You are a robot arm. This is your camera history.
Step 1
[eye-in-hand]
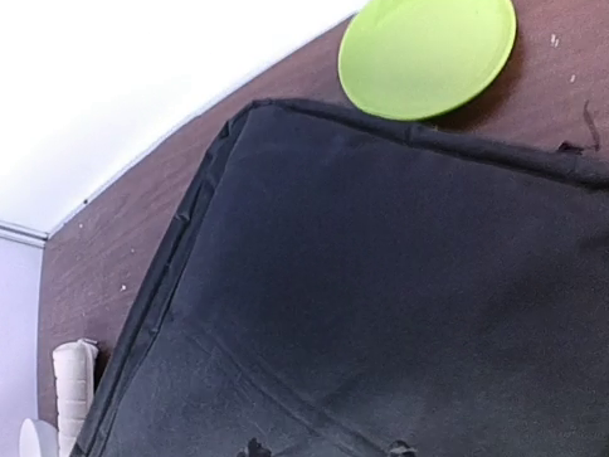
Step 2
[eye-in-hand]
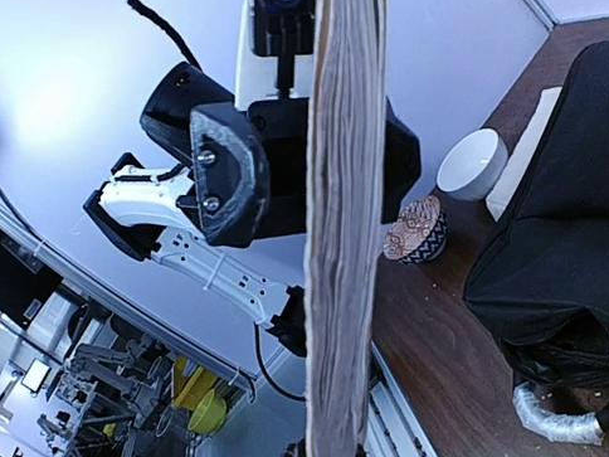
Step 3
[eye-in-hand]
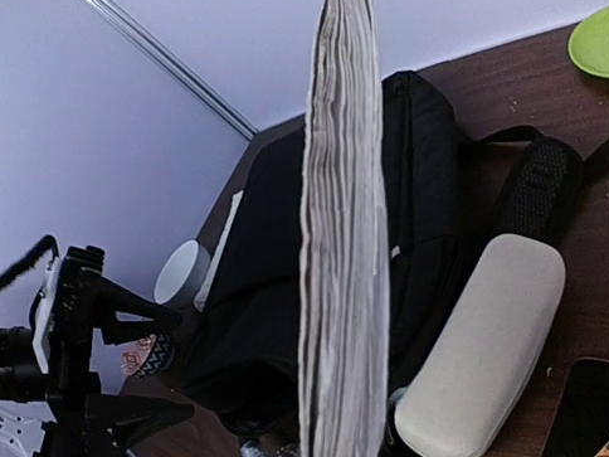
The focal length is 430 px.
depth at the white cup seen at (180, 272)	659 millimeters
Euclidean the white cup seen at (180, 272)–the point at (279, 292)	316 millimeters
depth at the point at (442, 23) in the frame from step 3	572 millimeters
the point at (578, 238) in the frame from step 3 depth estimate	306 millimeters
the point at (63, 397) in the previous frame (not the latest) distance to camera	3465 millimeters
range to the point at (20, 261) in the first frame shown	744 millimeters
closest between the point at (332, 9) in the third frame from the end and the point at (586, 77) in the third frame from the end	the point at (586, 77) in the third frame from the end
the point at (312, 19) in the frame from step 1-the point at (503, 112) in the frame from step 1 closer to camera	the point at (503, 112) in the frame from step 1
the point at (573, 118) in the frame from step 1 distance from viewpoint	232 millimeters
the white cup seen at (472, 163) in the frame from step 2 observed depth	574 millimeters
